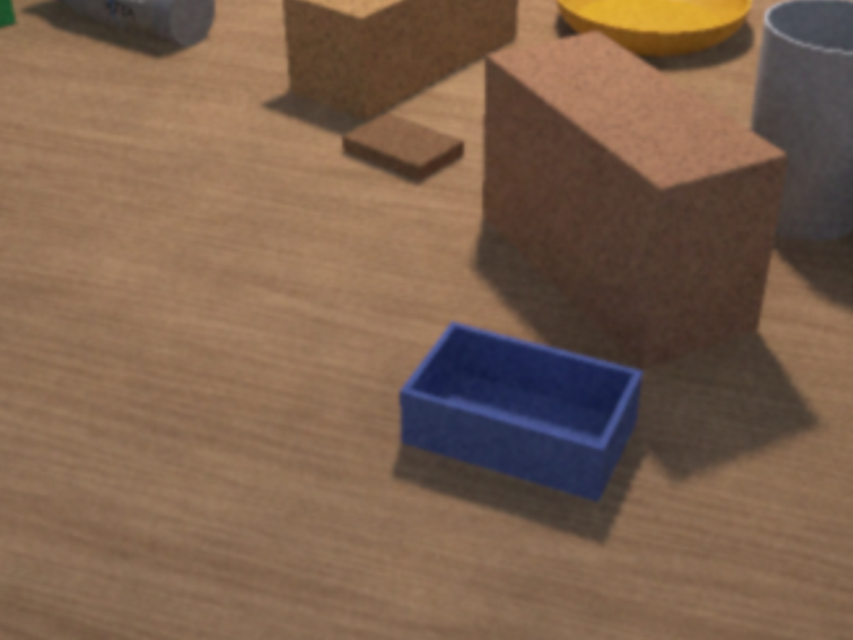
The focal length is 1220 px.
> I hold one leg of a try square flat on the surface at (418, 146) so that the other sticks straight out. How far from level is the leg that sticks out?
89°.
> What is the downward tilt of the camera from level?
36°.
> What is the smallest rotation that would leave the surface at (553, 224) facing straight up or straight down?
90°.
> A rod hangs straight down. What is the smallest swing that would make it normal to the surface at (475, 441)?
90°.
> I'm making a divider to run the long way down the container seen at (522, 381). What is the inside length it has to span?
8.1 centimeters.
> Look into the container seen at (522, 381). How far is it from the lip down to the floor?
2.5 centimeters.
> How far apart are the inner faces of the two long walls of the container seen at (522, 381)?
4.7 centimeters.
